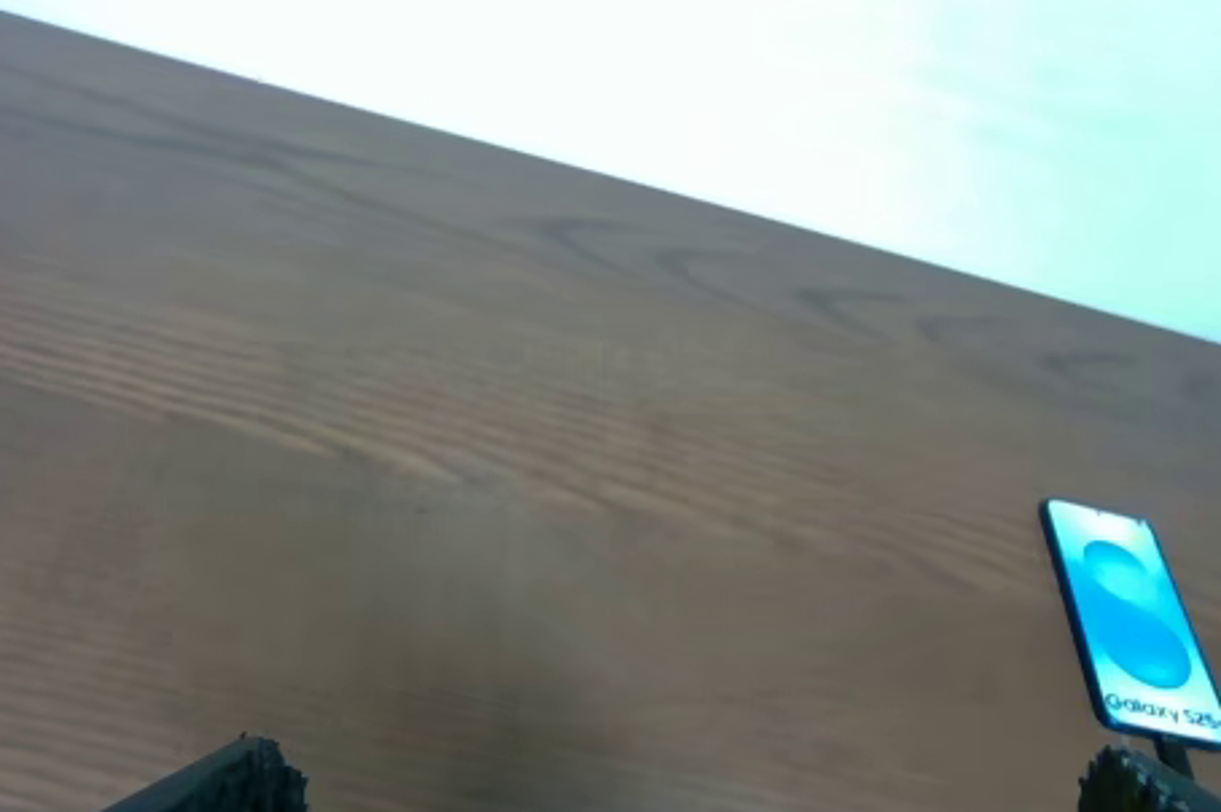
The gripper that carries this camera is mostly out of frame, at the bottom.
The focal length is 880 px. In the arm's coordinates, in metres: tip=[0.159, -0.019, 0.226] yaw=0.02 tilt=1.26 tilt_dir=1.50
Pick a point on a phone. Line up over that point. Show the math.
Phone: at (1147, 668)
Where the gripper would land: below the image
Offset right in the image ≈ 0.315 m
Offset up in the image ≈ 0.220 m
Image right, in the arm's axes = (cos(yaw), sin(yaw)) = (cos(0.02), sin(0.02)) = (1.000, 0.020)
Image up, in the arm's axes = (-sin(yaw), cos(yaw)) = (-0.020, 1.000)
Move = offset right × image right + offset up × image up = 0.315 × (1.000, 0.020) + 0.220 × (-0.020, 1.000) = (0.311, 0.226) m
Goal = tip + move = (0.159, -0.019) + (0.311, 0.226) = (0.470, 0.207) m
Length of the move = √(0.311² + 0.226²) = 0.384 m
Lined up to begin with (within 0.02 m)? 0.384 ≥ 0.02, so no
